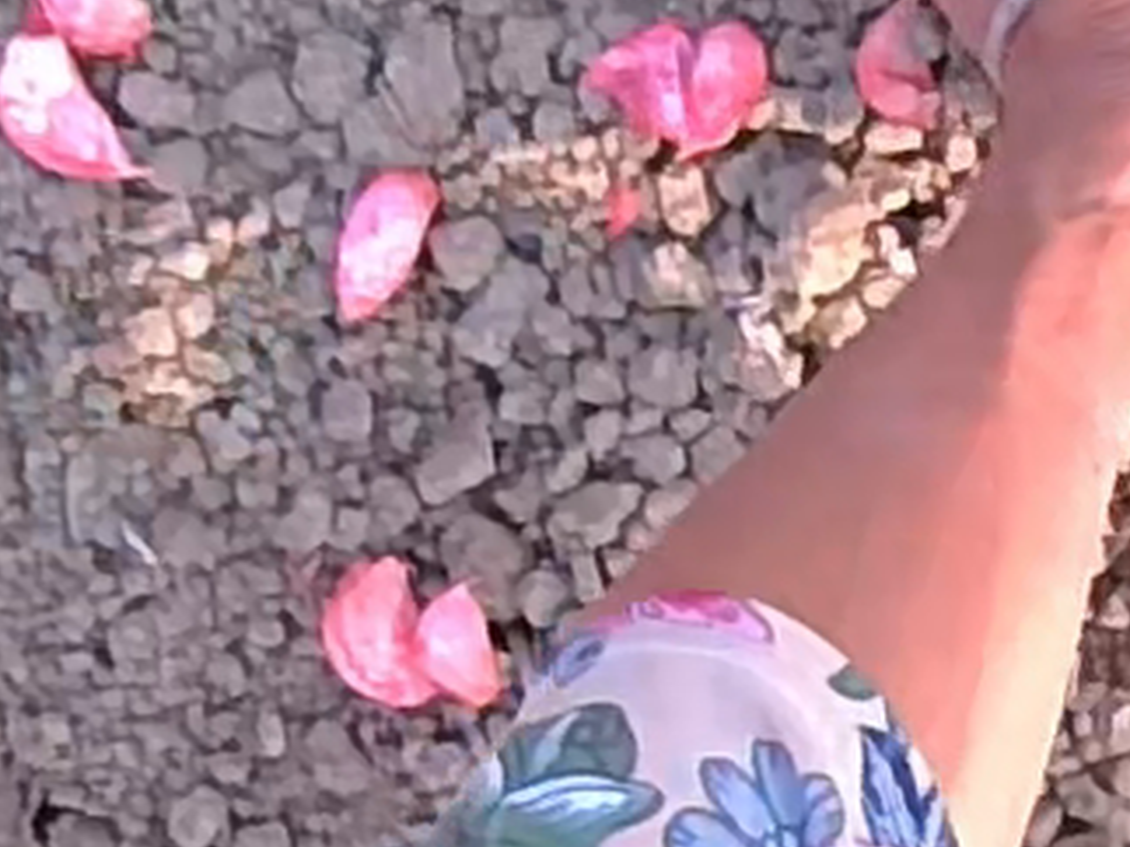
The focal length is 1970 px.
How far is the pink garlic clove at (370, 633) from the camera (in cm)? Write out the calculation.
Edge pixels: (362, 560), (391, 710)
True size ≈ 3.6 cm
Size in the image = √((391 − 362)² + (710 − 560)²) = 153 px
Depth = focal length × true size ÷ size in the image = 1970 × 3.6 ÷ 153 = 46.4 cm
